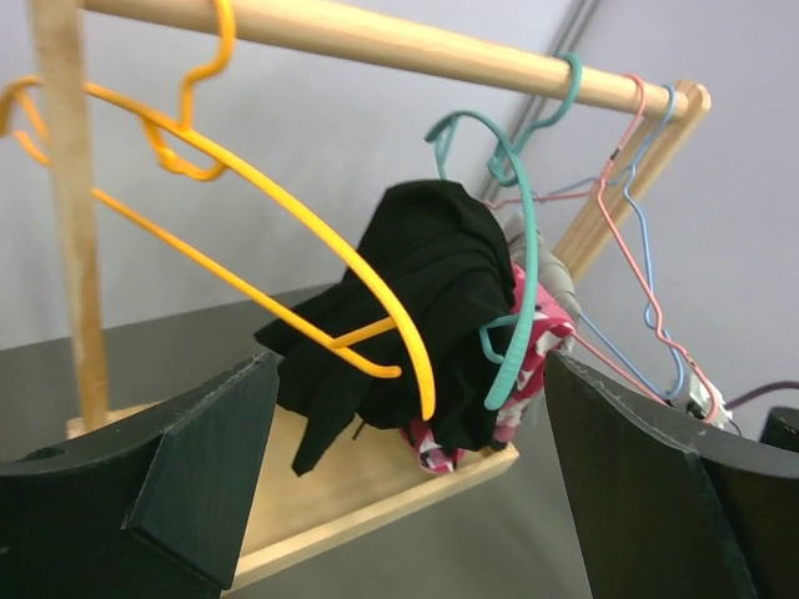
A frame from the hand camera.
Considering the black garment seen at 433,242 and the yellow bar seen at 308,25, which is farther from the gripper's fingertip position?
black garment
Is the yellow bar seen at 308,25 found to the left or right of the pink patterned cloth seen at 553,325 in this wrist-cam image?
left
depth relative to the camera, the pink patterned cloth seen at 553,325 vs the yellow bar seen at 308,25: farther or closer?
farther
